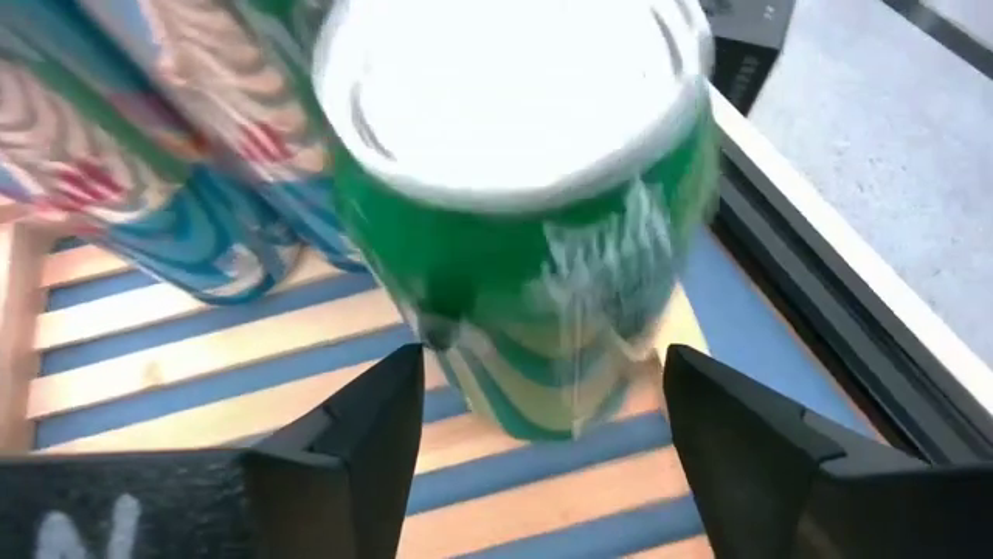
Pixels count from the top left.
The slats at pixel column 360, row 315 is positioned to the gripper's left.
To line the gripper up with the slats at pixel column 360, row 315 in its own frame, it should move 0.065 metres to the left and 0.023 metres down.
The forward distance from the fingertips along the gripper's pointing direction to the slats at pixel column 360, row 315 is 0.077 metres.
